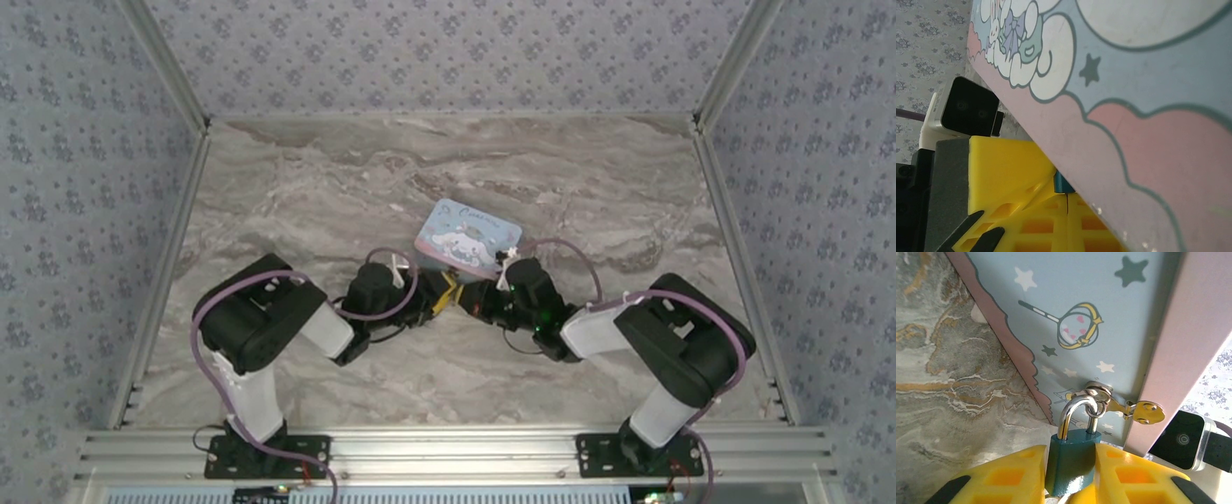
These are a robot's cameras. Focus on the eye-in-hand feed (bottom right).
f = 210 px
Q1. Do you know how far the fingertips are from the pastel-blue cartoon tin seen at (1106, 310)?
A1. 6.6 cm

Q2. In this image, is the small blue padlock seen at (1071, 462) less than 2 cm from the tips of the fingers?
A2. yes

